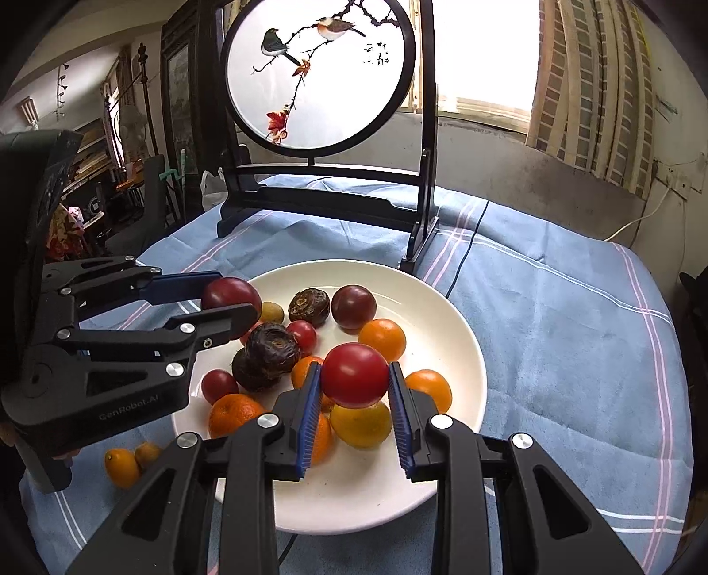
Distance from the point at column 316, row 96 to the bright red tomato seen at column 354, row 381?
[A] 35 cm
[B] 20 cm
[A]
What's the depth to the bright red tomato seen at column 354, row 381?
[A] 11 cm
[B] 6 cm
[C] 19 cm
[A]
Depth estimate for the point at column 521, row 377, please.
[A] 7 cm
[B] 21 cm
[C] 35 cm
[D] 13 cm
[B]
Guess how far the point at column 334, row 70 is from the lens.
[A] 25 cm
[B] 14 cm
[A]
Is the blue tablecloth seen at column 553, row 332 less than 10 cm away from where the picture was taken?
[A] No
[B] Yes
[A]
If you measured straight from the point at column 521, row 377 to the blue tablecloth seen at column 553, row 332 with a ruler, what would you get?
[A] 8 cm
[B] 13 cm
[A]
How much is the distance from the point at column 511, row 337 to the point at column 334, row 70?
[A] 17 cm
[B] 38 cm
[B]
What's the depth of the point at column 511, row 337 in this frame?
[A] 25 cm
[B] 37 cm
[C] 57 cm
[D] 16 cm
[A]
